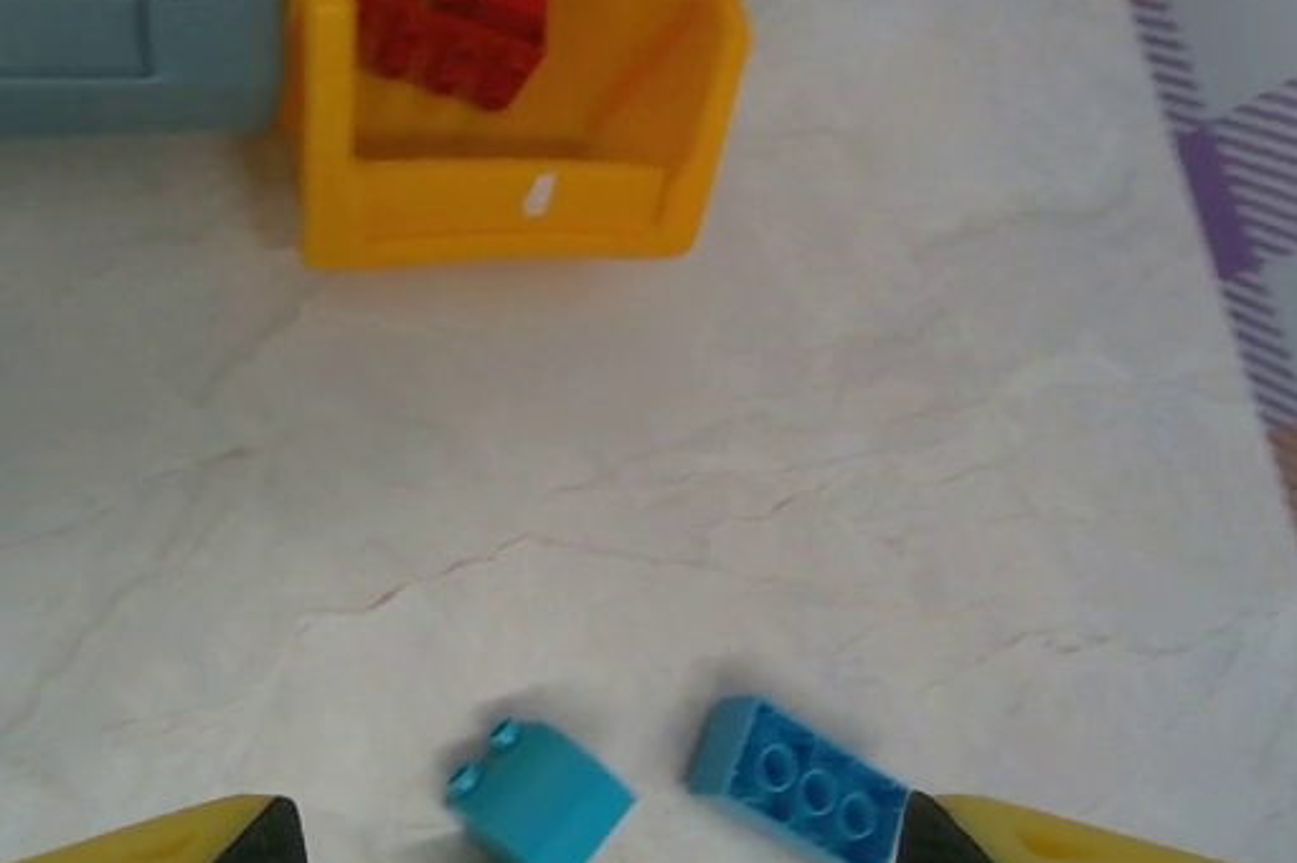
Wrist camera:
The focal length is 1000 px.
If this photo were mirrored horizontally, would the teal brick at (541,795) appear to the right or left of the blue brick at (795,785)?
right
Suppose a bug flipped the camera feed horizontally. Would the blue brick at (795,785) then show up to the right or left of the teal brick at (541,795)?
left
